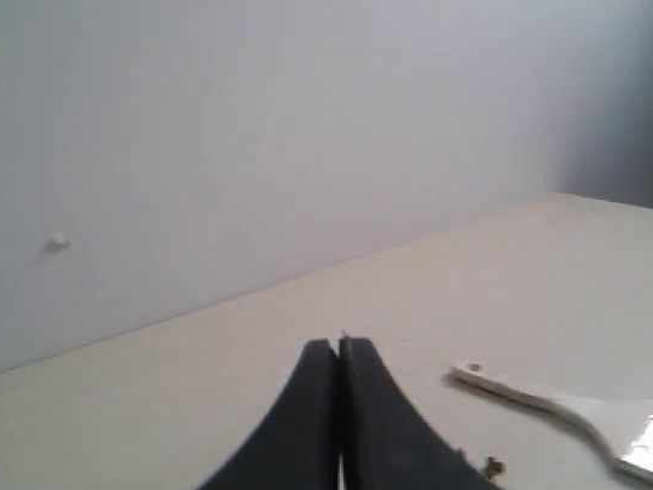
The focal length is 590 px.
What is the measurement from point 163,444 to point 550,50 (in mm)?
808

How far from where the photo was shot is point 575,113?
1.00 meters

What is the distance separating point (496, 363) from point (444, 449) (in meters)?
0.50

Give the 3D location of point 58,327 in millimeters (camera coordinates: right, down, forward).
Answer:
(-296, 90, 670)

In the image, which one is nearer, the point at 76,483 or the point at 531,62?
the point at 76,483

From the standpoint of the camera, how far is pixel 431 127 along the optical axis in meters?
0.86

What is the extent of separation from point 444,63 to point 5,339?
64.9cm

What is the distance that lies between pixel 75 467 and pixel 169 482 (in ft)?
0.29

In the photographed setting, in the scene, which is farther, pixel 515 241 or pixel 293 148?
pixel 515 241

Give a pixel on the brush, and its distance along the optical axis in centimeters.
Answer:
(587, 415), 45.2 centimeters

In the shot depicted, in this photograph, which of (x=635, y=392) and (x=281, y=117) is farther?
(x=281, y=117)

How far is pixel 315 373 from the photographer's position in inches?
3.96

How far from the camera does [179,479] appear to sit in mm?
456

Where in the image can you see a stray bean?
(495, 466)

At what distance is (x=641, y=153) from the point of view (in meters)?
1.13

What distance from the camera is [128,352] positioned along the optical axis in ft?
2.17

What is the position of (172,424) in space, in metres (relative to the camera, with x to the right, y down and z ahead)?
(-0.133, 0.154, 0.525)

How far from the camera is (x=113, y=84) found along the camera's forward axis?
62.6cm

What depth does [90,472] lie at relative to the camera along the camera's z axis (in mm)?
479
